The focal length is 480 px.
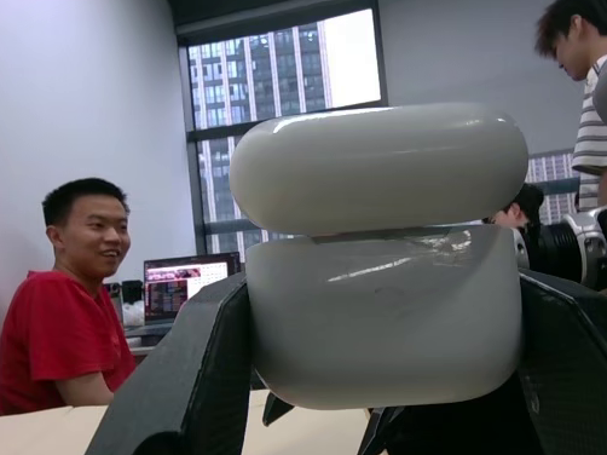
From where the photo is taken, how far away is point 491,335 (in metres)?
0.080

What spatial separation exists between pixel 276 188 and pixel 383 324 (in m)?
0.030

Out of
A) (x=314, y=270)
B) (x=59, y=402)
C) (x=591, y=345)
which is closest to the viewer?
(x=591, y=345)

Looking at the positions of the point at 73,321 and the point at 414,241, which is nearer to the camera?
the point at 414,241

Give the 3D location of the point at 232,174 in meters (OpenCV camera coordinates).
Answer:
(-0.012, -0.009, 0.085)

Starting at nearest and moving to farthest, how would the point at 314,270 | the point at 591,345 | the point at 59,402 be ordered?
the point at 591,345, the point at 314,270, the point at 59,402

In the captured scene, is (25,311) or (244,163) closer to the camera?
(244,163)

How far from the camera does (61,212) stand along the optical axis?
1.086 meters

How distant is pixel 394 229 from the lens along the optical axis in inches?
3.40

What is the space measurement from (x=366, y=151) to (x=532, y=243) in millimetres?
289

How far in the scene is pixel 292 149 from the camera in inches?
3.16

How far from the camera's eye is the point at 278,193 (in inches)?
3.20

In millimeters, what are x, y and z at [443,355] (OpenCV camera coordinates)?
(24, 22, 80)

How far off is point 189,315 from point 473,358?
49mm

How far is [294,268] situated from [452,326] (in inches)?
1.17

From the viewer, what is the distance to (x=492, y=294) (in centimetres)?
8.2

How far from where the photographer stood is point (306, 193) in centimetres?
8.1

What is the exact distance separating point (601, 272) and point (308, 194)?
0.312m

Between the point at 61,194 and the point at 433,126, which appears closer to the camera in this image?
the point at 433,126

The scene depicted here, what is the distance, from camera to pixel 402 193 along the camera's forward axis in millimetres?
80

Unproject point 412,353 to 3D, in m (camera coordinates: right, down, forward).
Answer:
(0.019, 0.022, 0.081)

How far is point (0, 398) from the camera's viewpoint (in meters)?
0.979
